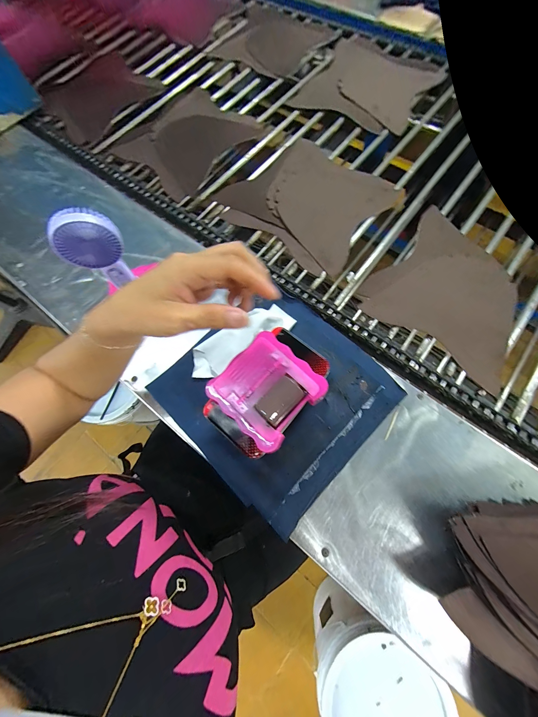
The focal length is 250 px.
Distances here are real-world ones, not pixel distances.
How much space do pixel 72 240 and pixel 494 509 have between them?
2.112ft

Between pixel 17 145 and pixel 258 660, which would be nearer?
pixel 17 145

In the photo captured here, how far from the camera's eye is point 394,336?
1.501 ft

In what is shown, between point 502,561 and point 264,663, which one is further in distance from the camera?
point 264,663

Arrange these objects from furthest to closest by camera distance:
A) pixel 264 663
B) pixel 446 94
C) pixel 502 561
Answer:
pixel 264 663 > pixel 446 94 > pixel 502 561

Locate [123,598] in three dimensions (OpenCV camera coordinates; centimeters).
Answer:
(-10.3, 16.8, 17.7)

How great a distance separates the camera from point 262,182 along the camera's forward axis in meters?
0.57

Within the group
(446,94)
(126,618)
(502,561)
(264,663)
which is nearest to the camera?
(126,618)

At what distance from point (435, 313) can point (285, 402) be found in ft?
1.21

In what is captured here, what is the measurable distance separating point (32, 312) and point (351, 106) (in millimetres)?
1592

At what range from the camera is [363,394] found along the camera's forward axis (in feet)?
1.34

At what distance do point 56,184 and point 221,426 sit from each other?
2.322 feet

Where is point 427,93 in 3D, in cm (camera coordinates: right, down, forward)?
(39.9, -66.7, 63.6)

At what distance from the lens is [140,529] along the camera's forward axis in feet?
0.73

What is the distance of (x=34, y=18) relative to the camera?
71.9 centimetres

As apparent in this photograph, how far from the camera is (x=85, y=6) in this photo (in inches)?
26.49

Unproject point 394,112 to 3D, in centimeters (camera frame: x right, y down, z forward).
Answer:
(30.9, -60.4, 62.0)

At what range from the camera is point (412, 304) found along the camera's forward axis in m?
0.47

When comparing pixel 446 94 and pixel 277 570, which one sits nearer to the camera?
pixel 277 570

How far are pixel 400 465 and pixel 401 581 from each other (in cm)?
14.6

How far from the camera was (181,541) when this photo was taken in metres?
0.25

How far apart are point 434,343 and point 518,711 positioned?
0.45 m

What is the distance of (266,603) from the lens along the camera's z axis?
3.045 feet
